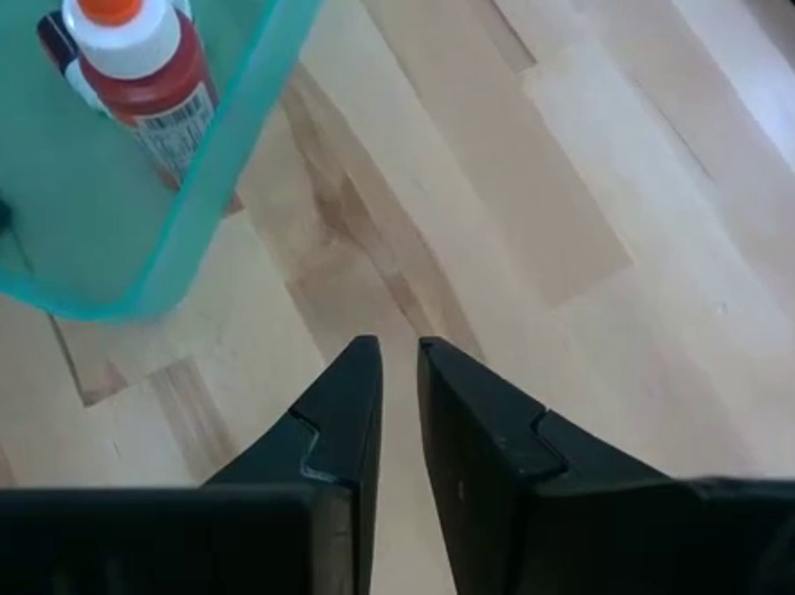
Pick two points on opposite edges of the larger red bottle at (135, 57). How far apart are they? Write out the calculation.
Real size ≈ 3.3 cm
Edge pixels: (94, 87), (189, 20)
Apparent size = √((189 - 94)² + (87 - 20)²) = 116 px
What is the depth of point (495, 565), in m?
0.07
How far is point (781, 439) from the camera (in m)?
0.23
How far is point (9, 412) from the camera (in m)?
0.22
